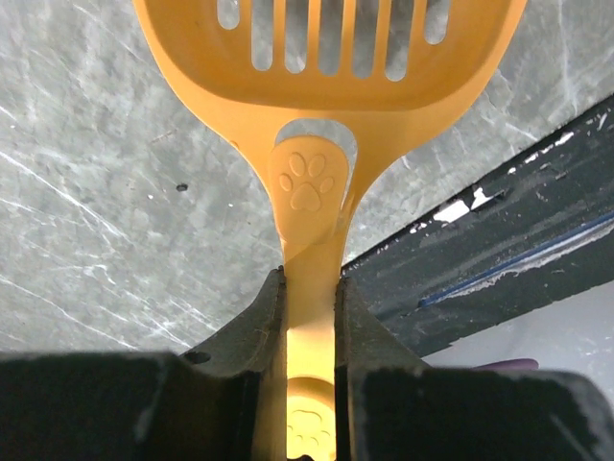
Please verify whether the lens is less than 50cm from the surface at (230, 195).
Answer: Yes
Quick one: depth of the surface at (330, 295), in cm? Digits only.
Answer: 13.5
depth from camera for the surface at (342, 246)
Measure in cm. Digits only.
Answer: 12.5
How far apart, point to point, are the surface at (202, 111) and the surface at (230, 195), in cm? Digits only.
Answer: 11.1
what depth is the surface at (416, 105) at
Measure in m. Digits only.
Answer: 0.112
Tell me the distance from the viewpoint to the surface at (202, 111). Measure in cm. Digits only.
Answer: 11.6
